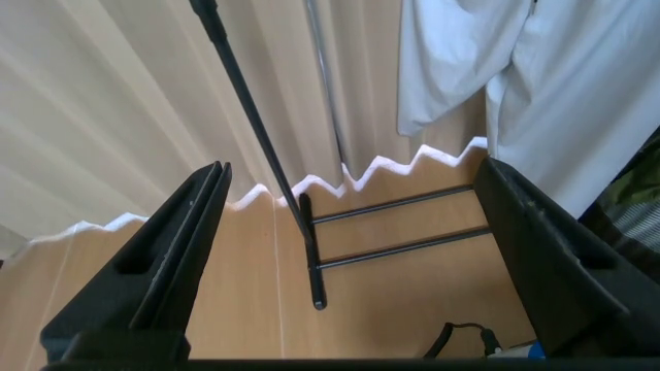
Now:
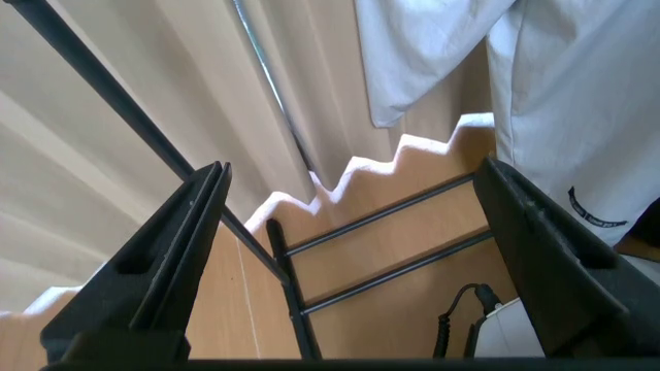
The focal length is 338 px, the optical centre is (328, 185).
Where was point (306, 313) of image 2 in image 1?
[321, 268]
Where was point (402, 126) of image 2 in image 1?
[423, 138]
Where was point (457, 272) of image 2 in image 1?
[445, 258]
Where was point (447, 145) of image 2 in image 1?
[457, 159]
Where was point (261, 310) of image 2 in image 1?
[286, 261]
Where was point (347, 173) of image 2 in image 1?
[370, 168]
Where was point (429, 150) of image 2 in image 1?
[441, 161]
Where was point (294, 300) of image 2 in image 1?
[313, 257]
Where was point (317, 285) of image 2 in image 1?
[333, 249]
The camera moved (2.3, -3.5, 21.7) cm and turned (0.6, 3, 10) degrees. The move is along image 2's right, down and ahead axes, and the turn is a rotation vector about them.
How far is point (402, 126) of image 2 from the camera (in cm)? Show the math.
Match in image 1: (423, 138)
Lens distortion: small
Corrected for the turn = (423, 138) rotated by (-0.6, -3, -10) degrees = (395, 128)
Shift in x = 395 − 402 = -7 px, too small to triangulate
Estimated depth ≈ 85.3 cm
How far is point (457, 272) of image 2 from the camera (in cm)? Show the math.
Match in image 1: (445, 258)
Lens distortion: small
Corrected for the turn = (445, 258) rotated by (-0.6, -3, -10) degrees = (437, 241)
Shift in y = 241 − 272 = -31 px
Pixels from centre = 241 − 185 = 56 px
Depth = (focal length × move down − pixels from centre × move ahead) ÷ shift = (338 × (-3.5) − 56 × 21.7) ÷ (-31) = (-1183 − 1215.2) ÷ (-31) = -2398.2 ÷ (-31) = 77.4 cm
